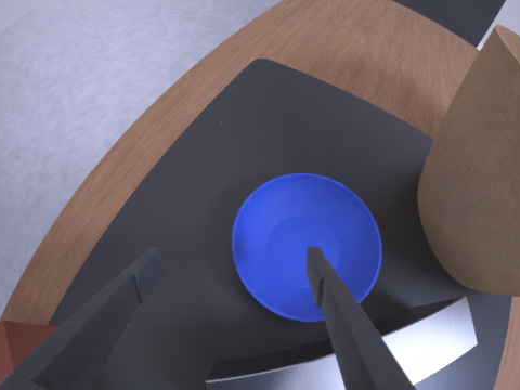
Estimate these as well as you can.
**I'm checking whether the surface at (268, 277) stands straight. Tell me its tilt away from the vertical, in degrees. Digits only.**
61

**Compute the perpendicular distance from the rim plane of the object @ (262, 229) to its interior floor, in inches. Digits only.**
1

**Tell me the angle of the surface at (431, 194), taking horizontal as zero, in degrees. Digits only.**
74

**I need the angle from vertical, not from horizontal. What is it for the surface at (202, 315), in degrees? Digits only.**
90

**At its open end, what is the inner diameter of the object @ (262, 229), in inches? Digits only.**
4

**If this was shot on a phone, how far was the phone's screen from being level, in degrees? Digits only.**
27

